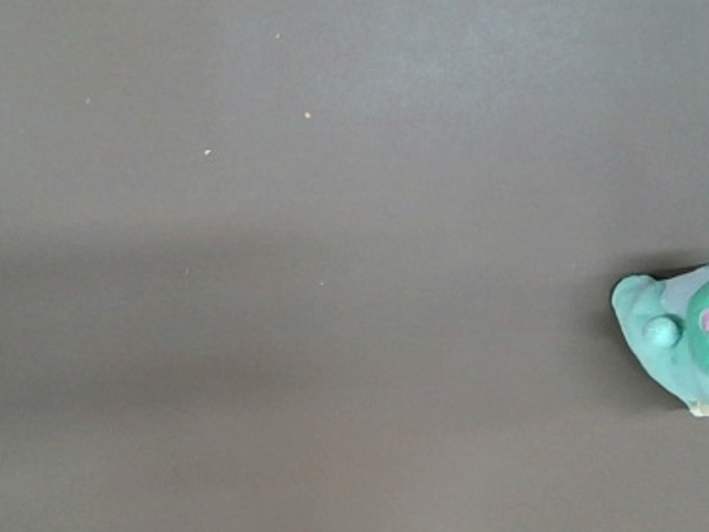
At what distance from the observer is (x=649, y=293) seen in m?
0.560

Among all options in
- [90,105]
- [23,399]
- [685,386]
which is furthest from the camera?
[23,399]

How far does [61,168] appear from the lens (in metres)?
0.583

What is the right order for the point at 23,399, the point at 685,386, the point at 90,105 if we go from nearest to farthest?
the point at 685,386, the point at 90,105, the point at 23,399

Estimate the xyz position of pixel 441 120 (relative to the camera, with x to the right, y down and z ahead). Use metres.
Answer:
(0.068, -0.112, 0.583)

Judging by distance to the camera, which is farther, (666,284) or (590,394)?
(590,394)

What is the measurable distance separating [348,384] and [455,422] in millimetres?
99

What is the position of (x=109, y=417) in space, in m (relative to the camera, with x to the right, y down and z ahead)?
(-0.210, 0.130, 0.621)

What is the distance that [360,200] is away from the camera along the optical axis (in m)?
0.593

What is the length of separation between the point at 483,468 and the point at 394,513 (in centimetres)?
9.0

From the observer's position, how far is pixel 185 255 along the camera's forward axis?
59.7 centimetres

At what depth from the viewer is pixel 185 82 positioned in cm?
57.3

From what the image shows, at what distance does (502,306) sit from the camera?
61.1 centimetres

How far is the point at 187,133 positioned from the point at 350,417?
0.882ft

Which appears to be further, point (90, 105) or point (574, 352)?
point (574, 352)

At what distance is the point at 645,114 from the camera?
58.5cm

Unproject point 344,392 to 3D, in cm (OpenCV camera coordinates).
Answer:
(-0.8, 10.8, 62.2)

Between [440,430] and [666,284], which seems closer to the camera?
[666,284]

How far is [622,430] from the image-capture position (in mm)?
634

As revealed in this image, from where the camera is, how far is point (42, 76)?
570 mm

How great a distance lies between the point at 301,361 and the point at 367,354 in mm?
56

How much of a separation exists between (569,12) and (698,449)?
387 mm

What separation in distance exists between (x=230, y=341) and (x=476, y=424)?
0.222 meters
